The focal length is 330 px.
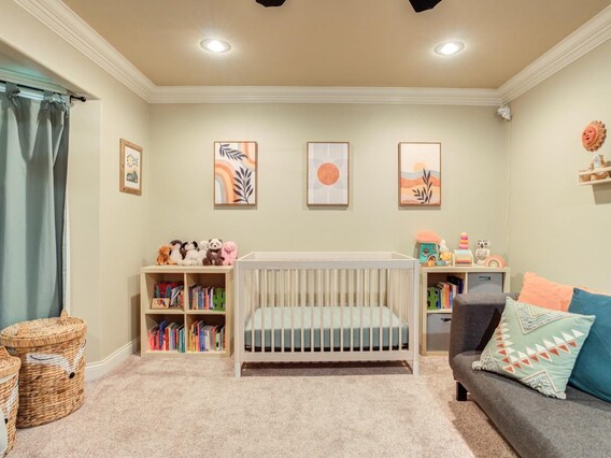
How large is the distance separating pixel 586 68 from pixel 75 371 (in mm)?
3786

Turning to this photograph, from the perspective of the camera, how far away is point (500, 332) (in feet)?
5.54

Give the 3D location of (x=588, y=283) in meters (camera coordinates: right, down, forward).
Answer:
(1.86, 0.36, 2.08)

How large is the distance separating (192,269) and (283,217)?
93cm

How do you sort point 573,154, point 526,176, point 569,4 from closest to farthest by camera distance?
1. point 569,4
2. point 573,154
3. point 526,176

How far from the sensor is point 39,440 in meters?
1.74

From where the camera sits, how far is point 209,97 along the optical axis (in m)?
3.07

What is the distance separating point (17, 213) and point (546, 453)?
288cm

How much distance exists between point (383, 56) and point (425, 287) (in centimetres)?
186

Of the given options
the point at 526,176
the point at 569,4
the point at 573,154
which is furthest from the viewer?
the point at 526,176

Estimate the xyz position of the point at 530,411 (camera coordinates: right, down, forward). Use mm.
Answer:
(921, 744, 1304)

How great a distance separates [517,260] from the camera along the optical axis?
9.42ft

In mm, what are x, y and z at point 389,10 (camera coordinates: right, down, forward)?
(500, -1292, 1909)

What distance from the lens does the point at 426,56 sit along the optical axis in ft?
7.96

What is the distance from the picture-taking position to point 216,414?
6.38 ft

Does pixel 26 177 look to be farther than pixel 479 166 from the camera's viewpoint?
No

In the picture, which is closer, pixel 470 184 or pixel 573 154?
pixel 573 154

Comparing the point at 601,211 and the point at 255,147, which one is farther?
the point at 255,147

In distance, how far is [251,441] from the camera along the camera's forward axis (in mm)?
1697

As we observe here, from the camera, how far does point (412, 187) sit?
10.1 feet

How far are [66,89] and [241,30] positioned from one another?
4.11 ft

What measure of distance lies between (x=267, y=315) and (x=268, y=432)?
0.96 m

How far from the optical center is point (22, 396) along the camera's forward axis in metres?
1.83
